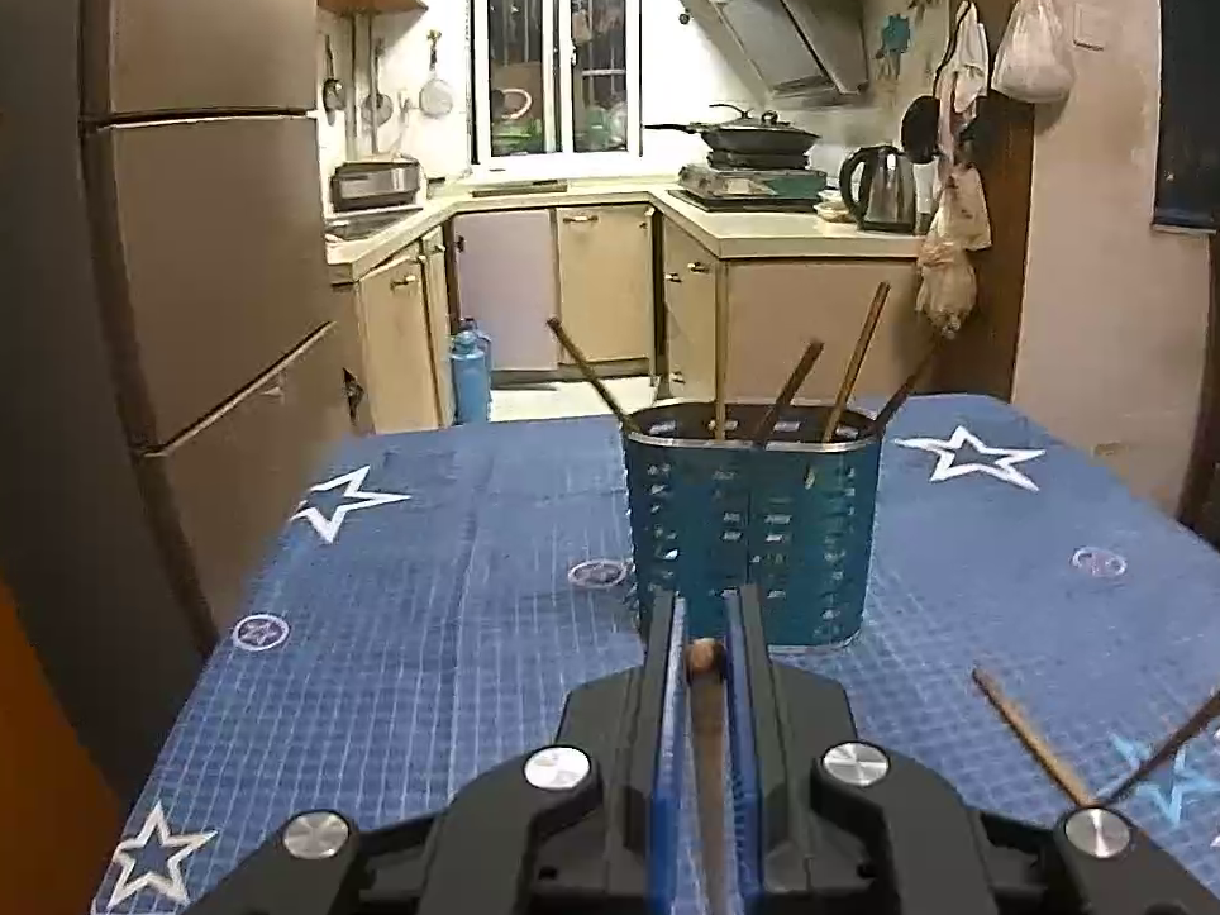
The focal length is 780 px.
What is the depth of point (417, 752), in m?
0.38
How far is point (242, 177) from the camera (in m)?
0.83
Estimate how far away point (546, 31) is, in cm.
318.5
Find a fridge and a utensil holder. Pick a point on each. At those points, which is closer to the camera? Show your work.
Fridge: pixel (151, 265), depth ~ 64.8 cm
Utensil holder: pixel (777, 515), depth ~ 44.1 cm
Depths: 44.1 < 64.8
Closer to the camera: utensil holder
